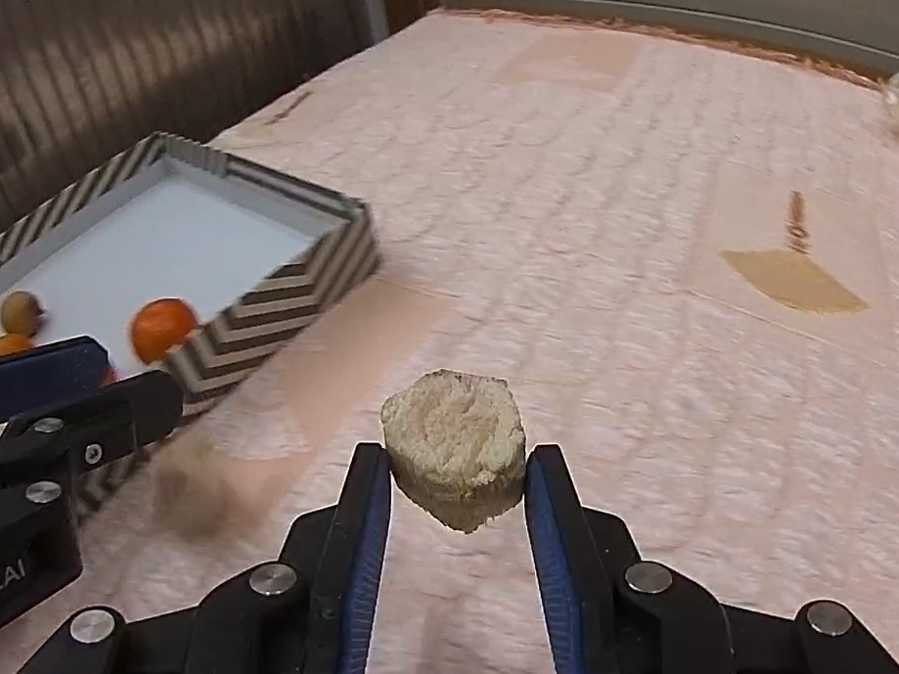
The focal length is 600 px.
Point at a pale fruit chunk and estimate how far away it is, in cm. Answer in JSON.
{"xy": [455, 447], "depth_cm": 11.6}
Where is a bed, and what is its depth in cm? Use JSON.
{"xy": [783, 399], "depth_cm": 20.5}
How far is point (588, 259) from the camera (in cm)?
27.7
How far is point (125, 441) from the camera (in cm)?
13.1
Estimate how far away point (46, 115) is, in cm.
43.4
